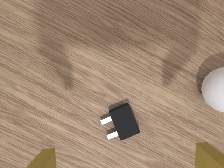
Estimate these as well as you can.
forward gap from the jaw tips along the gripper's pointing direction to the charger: 9.2 centimetres
